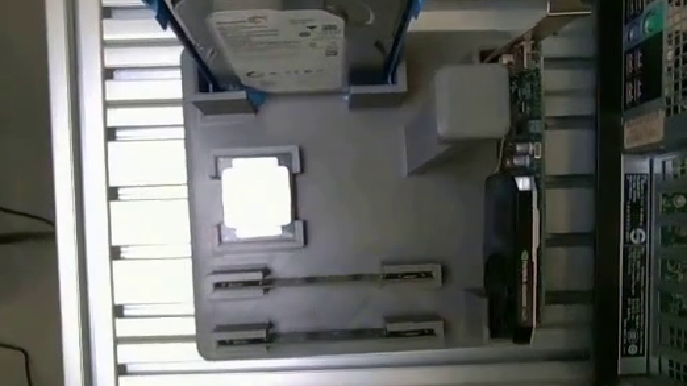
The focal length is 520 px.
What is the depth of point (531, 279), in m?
0.268
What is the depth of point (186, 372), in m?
0.355
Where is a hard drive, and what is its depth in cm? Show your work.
Pixel: (291, 27)
Edges: (190, 39), (404, 18)
Size in the image = sqrt((404 - 190)**2 + (39 - 18)**2) = 215 px
True size ~ 9.9 cm
Depth = focal length * true size / size in the image = 520 * 9.9 / 215 = 23.9 cm
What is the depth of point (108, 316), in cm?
35.2
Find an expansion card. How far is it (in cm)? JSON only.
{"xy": [516, 231], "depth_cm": 26.9}
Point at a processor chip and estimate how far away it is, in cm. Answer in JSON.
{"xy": [259, 198], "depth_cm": 32.7}
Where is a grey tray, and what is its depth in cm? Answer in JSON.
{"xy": [356, 219], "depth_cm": 33.9}
